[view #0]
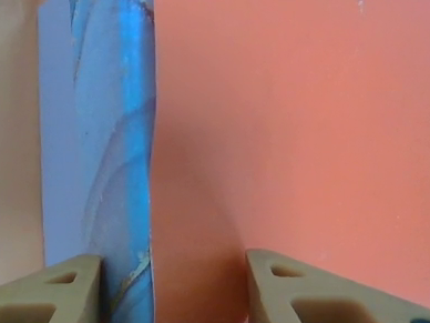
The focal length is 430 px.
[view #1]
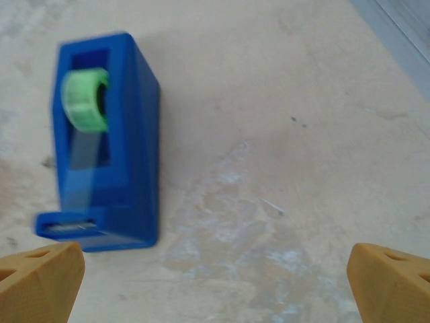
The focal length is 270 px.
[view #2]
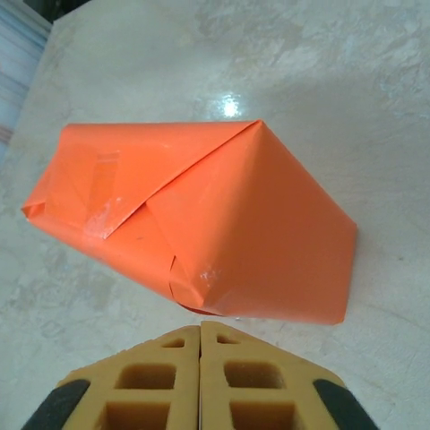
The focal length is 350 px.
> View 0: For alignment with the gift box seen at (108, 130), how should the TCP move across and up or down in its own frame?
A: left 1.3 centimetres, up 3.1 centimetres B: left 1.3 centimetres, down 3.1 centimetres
A
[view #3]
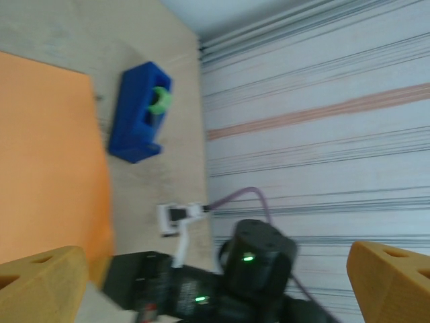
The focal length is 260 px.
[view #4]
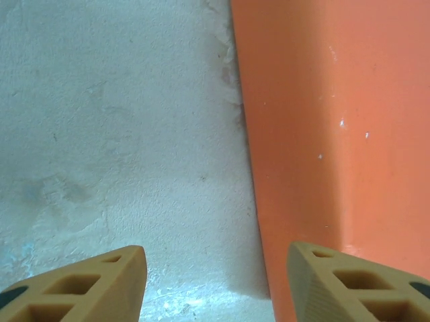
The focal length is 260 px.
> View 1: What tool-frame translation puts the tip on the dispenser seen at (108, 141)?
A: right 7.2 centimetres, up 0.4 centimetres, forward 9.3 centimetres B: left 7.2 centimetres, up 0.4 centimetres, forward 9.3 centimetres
B
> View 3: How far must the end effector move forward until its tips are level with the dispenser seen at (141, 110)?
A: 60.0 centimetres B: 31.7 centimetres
B
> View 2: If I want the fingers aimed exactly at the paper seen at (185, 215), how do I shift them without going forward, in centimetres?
left 0.7 centimetres, up 1.0 centimetres
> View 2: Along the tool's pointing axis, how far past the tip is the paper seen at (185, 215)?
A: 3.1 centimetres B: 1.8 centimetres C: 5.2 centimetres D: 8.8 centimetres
C
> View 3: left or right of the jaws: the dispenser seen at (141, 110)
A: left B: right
A
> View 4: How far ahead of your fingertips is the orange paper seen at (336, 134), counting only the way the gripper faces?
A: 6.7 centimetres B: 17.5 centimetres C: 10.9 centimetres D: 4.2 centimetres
D
